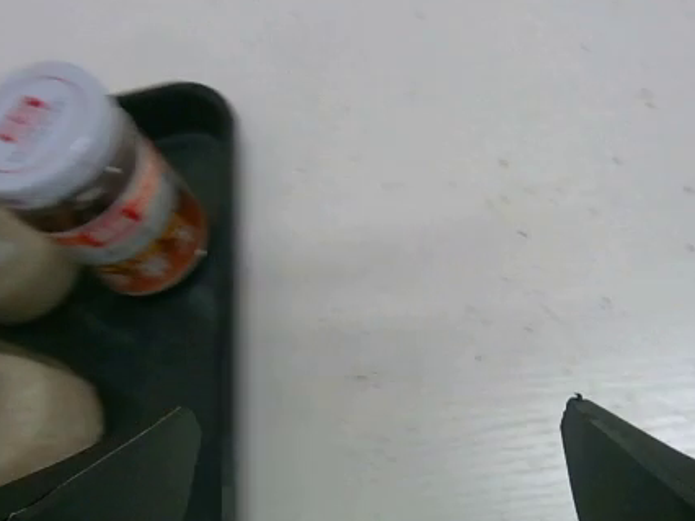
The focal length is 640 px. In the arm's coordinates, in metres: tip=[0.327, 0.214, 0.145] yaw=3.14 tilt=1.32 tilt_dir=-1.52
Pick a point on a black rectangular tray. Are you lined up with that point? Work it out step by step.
Black rectangular tray: pixel (155, 353)
Where the gripper would land if it went straight down: (451, 509)
Error right in the picture ~ -0.138 m
Error up in the picture ~ 0.079 m
Picture right, in the arm's axes = (cos(yaw), sin(yaw)) = (cos(3.14), sin(3.14)) = (-1.000, 0.002)
Picture up, in the arm's axes = (-sin(yaw), cos(yaw)) = (-0.002, -1.000)
Move = error right * picture right + error up * picture up = -0.138 * (-1.000, 0.002) + 0.079 * (-0.002, -1.000) = (0.138, -0.079) m
Goal = tip + move = (0.327, 0.214) + (0.138, -0.079) = (0.465, 0.135) m
Distance to move = sqrt(0.138**2 + (-0.079)**2) = 0.159 m
Lined up (within 0.02 m)? 0.159 >= 0.02, so no
